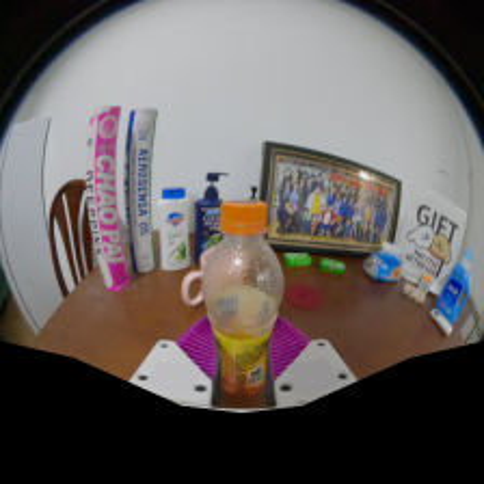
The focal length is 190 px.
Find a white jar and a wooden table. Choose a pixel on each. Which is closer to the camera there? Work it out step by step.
White jar: pixel (173, 227), depth ≈ 41.9 cm
Wooden table: pixel (130, 314), depth ≈ 30.3 cm
Compare the depths: 30.3 < 41.9
Closer: wooden table
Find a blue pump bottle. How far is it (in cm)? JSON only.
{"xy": [212, 206], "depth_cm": 44.1}
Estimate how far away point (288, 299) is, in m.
0.408
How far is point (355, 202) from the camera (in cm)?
59.9
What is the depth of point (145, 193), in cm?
36.6
